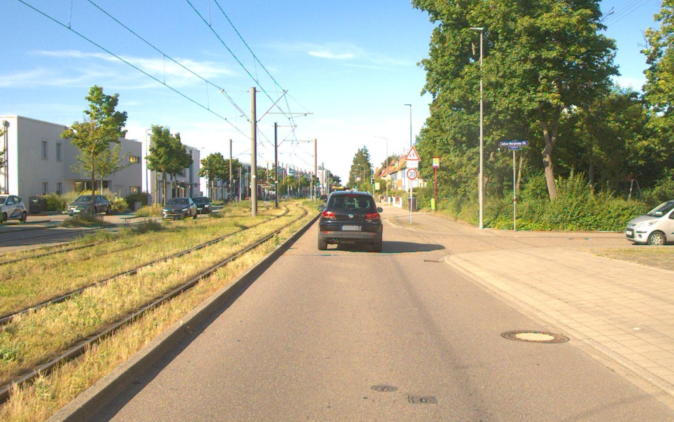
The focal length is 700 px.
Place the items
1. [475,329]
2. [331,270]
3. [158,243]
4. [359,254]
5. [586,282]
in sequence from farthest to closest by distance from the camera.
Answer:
[158,243]
[359,254]
[331,270]
[586,282]
[475,329]

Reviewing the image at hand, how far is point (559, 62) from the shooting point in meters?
31.2

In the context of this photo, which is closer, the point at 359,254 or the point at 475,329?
the point at 475,329

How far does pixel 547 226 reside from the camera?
101 feet

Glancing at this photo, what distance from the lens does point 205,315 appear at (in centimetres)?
874

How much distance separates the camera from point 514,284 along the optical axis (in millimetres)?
12650

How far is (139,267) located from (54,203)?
44822 mm

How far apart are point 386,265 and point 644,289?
6.55 meters

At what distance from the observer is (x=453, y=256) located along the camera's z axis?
18426 millimetres

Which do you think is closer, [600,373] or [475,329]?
[600,373]

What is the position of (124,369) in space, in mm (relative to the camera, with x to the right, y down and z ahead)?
(-1749, 1248, 5946)

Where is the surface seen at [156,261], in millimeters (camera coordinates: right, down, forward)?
(-4083, 1093, 16240)

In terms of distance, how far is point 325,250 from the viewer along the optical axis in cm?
1978

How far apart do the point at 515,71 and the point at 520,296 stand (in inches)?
806

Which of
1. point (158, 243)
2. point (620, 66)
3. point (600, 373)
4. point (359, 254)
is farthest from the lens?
point (620, 66)

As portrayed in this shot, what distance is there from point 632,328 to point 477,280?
5.51 meters

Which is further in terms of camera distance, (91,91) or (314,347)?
(91,91)

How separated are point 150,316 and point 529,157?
31435 millimetres

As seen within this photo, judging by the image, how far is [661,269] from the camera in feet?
41.1

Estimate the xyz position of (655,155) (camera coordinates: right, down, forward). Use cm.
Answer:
(2327, -387, 5023)

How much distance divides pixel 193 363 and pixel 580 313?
5396 millimetres

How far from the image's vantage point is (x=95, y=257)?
1671 centimetres

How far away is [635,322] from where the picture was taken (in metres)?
8.42
